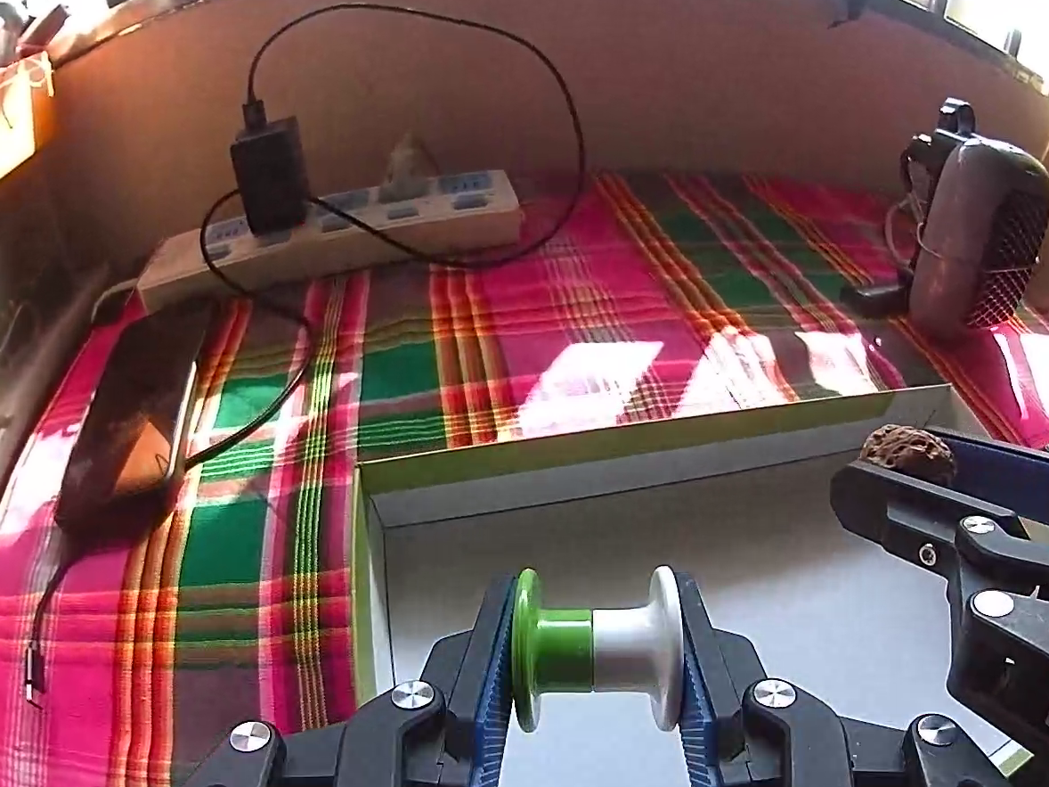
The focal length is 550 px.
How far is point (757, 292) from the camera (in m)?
0.306
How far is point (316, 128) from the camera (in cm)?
32.6
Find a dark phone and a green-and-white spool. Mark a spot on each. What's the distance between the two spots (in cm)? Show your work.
Dark phone: pixel (126, 457), depth ≈ 17.7 cm
Green-and-white spool: pixel (562, 651), depth ≈ 9.8 cm
Offset across the image ≈ 20.0 cm
Depth offset = 17.7 - 9.8 = 7.9 cm
Distance = √(offset across the image² + depth offset²) = √(20.0² + 7.9²) = 21.5 cm
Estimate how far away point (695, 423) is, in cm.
18.1
